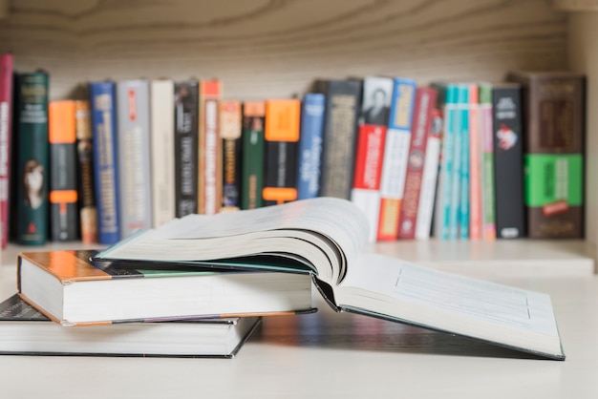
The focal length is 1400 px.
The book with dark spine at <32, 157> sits 5 ft from the camera.
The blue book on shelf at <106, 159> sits 5 ft from the camera.
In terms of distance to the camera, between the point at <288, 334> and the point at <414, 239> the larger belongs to the point at <414, 239>.
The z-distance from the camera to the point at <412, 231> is 5 ft.
